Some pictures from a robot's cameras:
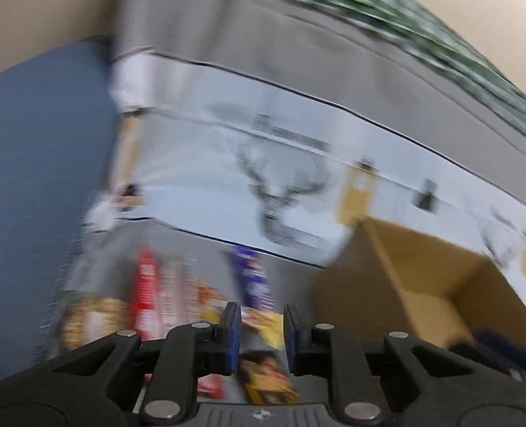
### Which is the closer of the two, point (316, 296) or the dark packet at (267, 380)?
The dark packet at (267, 380)

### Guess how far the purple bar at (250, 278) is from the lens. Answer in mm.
Roughly 392 millimetres

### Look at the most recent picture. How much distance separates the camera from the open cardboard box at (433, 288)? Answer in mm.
Roughly 487 millimetres

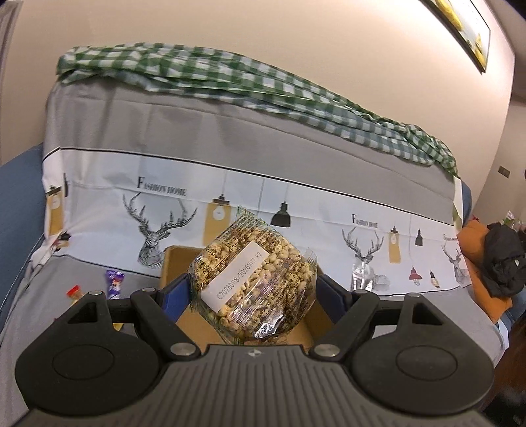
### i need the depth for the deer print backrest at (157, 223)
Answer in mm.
Roughly 564 millimetres

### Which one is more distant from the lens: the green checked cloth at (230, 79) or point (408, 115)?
Point (408, 115)

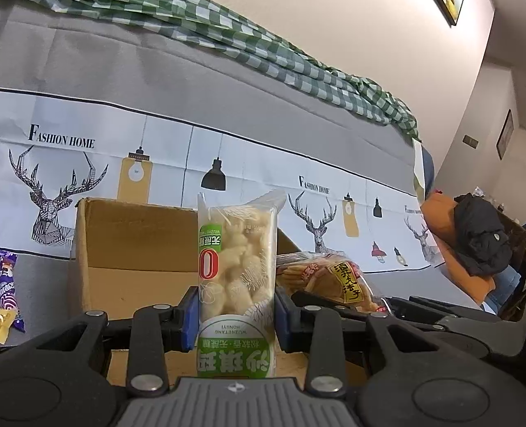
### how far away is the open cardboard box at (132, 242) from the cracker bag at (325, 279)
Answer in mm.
Roughly 254 millimetres

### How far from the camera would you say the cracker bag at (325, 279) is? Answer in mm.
Roughly 218 millimetres

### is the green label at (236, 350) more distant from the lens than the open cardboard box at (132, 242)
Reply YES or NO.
NO

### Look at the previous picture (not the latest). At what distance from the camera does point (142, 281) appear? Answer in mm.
Roughly 439 millimetres

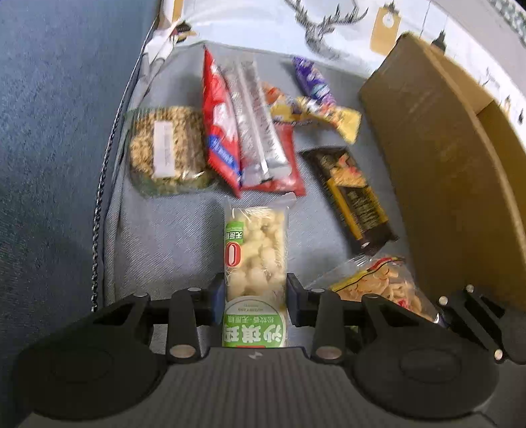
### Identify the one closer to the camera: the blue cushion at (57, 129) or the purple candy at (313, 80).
The blue cushion

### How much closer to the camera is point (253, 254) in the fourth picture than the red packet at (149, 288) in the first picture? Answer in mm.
143 millimetres

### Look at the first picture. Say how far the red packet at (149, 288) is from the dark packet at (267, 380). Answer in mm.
Roughly 140 millimetres

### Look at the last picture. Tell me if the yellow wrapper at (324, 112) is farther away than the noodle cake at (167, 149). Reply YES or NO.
YES

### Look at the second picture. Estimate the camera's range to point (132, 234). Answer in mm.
Roughly 534 millimetres

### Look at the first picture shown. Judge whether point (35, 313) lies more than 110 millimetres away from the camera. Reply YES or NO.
YES

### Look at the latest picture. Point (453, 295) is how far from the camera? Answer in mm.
Roughly 140 millimetres

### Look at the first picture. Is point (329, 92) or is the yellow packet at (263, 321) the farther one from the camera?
Point (329, 92)

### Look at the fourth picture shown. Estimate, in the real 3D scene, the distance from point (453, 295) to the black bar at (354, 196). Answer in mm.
Roughly 124 millimetres

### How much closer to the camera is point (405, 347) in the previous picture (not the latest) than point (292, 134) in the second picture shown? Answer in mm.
539 millimetres

